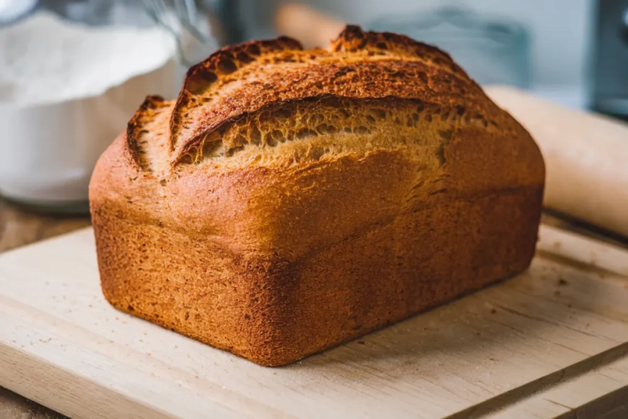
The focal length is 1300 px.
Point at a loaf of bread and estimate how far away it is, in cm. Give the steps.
Position in the image: (313, 195)
Endpoints: (96, 233), (542, 157)
Apparent size = √((542 − 96)² + (233 − 157)²) = 452 px
Physical size ≈ 20.5 cm
Depth = focal length × physical size ÷ apparent size = 1300 × 20.5 ÷ 452 = 59.0 cm
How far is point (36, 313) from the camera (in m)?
0.61
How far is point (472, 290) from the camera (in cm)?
64.4
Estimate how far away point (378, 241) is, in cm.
59.3
